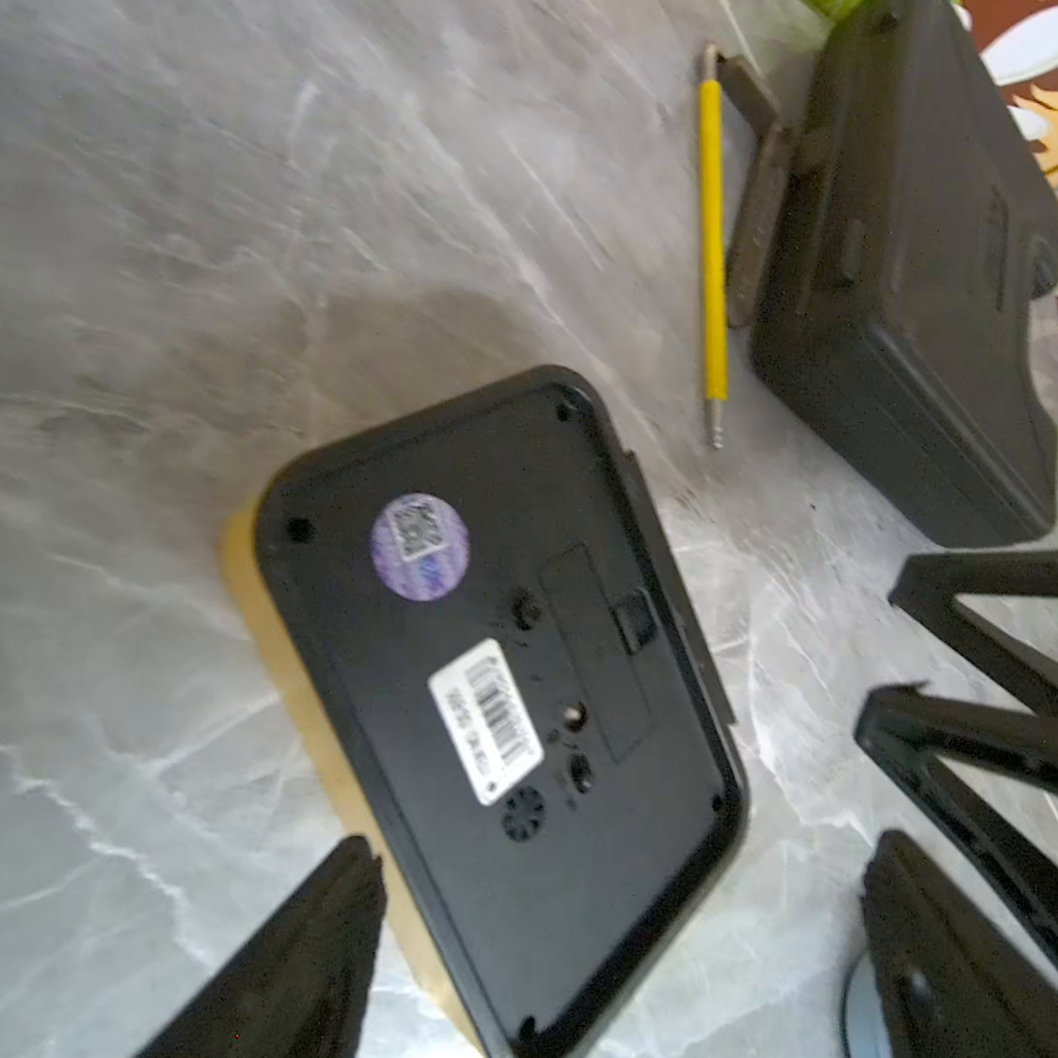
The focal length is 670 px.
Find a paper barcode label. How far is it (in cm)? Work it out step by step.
Location: (477, 696)
Edge pixels: (460, 657), (515, 783)
Apparent size = √((515 − 460)² + (783 − 657)²) = 137 px
Actual size ≈ 3.2 cm
Depth = focal length × actual size / apparent size = 670 × 3.2 / 137 = 15.6 cm
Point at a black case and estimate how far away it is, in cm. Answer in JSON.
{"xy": [919, 230], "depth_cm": 28.9}
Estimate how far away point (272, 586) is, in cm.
13.2
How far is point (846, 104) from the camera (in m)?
0.33
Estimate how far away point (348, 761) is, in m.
0.14
